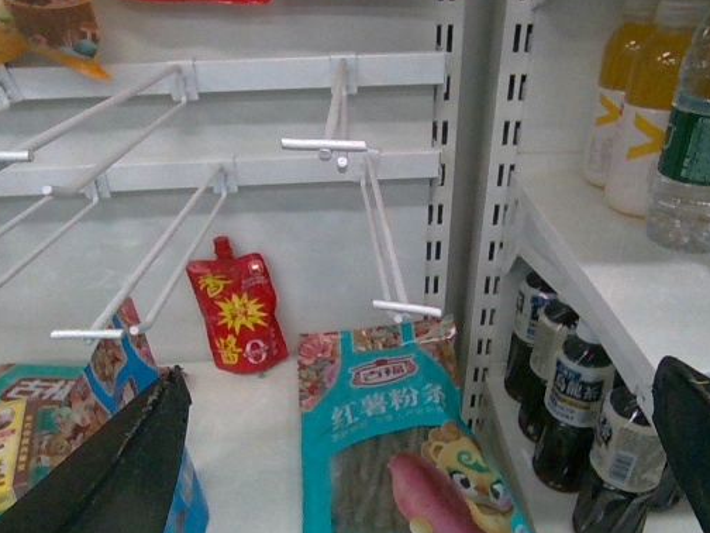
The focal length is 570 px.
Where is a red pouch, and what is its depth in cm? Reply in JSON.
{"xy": [233, 285], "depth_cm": 66.3}
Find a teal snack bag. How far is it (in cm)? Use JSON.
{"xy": [407, 511], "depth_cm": 47.8}
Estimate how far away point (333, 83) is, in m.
0.542
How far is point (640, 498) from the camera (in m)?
0.497
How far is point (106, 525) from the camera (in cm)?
7.3
